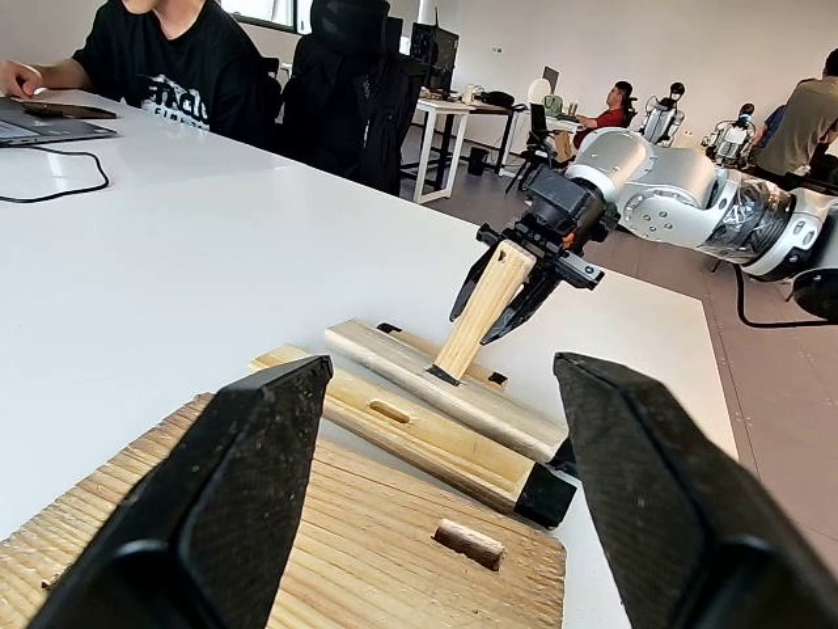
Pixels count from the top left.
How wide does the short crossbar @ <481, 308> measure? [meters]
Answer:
0.024
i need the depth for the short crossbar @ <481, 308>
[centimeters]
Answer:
28.1
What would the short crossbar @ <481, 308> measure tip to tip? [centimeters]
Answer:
10.5
